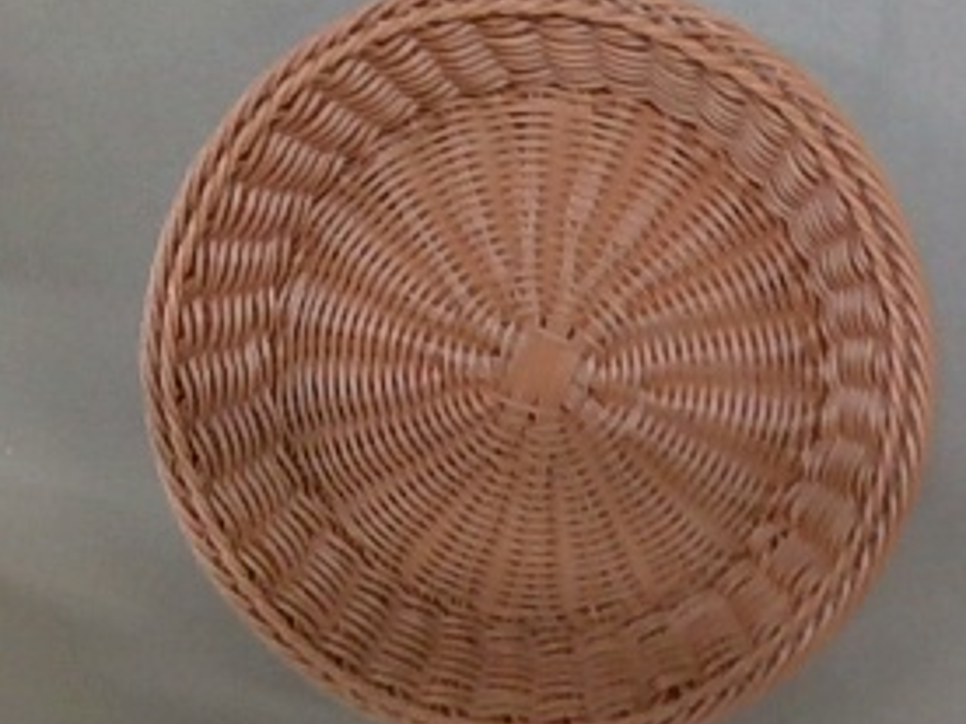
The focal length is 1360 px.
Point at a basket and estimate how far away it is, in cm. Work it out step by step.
Location: (544, 341)
Edges: (145, 363), (932, 363)
Apparent size = 932 - 145 = 787 px
Real size: about 29.1 cm
Distance = focal length * real size / apparent size = 1360 * 29.1 / 787 = 50.3 cm
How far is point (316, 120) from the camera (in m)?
0.505
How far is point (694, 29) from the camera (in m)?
0.476
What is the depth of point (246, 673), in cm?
58.4
